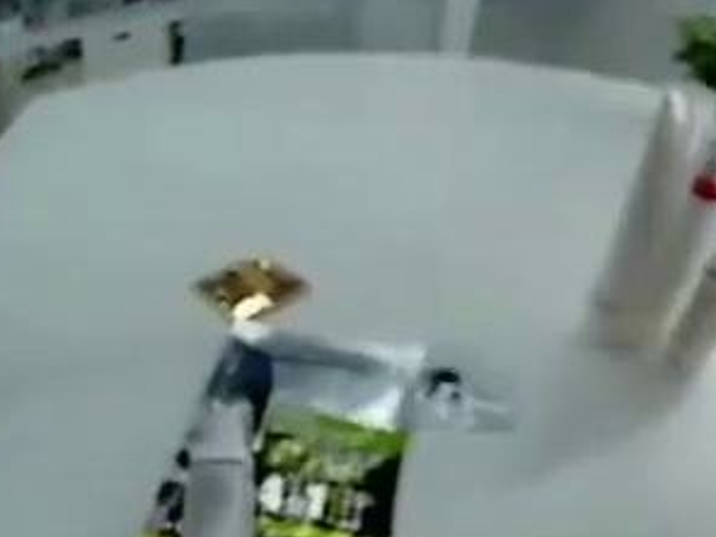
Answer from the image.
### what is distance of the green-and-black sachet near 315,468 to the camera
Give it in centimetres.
~23.3 cm

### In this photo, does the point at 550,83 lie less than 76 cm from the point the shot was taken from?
no

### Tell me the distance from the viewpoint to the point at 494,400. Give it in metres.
~0.280 m

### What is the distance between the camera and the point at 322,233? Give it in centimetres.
~42.1 cm

